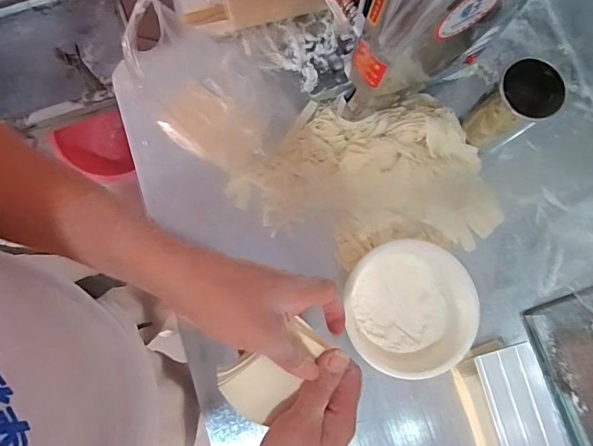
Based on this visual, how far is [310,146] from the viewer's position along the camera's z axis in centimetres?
67.4

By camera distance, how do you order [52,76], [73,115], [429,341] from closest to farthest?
[429,341], [73,115], [52,76]

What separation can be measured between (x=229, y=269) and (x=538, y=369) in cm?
58.0

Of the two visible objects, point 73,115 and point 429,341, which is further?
point 73,115

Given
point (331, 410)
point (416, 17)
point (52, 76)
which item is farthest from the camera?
point (52, 76)

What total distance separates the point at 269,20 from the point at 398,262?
467mm

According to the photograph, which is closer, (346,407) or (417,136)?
(346,407)

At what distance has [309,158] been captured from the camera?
672 mm

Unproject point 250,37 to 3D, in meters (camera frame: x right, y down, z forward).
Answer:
(-0.080, -0.323, 0.725)

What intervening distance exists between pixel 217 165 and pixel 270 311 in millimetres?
426

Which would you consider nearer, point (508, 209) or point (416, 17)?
point (416, 17)

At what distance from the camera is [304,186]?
0.68m

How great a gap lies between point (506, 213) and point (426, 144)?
0.19 meters

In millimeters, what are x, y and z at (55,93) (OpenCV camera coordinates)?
(-616, -331, 1063)

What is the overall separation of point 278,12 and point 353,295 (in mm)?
490

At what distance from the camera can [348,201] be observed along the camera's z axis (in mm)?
665

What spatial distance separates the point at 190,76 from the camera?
0.69m

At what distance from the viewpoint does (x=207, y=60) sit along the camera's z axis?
0.69m

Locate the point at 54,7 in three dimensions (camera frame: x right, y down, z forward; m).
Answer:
(-0.611, -0.543, 1.045)

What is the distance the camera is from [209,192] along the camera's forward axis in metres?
0.69

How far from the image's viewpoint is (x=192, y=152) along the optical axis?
2.234 ft

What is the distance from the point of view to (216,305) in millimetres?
284

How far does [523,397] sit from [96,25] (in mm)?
1226
